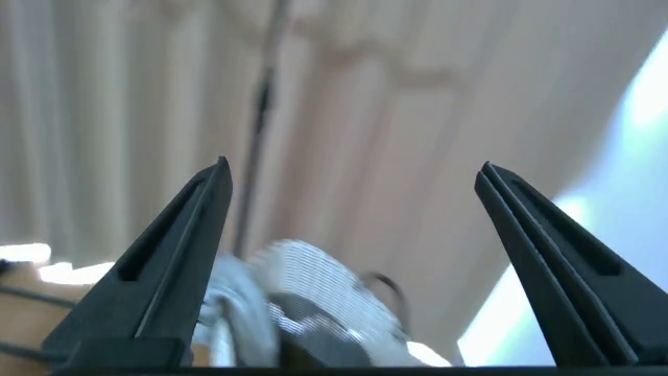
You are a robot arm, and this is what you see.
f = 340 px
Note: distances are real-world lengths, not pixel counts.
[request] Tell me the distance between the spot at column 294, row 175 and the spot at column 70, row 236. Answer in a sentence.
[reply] The direct distance between the spot at column 294, row 175 and the spot at column 70, row 236 works out to 74.1 cm.
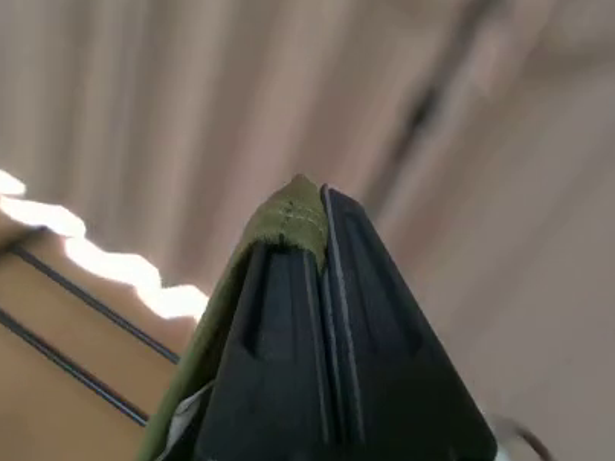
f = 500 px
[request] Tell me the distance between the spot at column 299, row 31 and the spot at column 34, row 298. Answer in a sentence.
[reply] The direct distance between the spot at column 299, row 31 and the spot at column 34, row 298 works out to 78.0 cm.
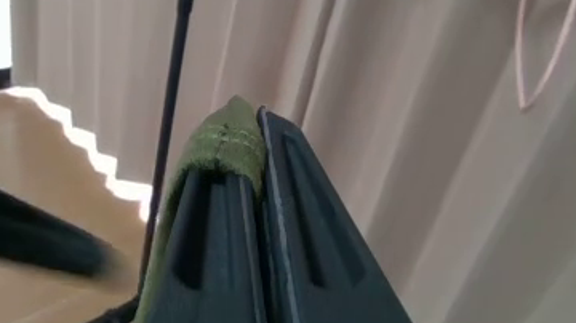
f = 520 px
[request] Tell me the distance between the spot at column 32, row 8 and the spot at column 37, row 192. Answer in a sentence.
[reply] The direct distance between the spot at column 32, row 8 and the spot at column 37, row 192 works out to 53.0 cm.
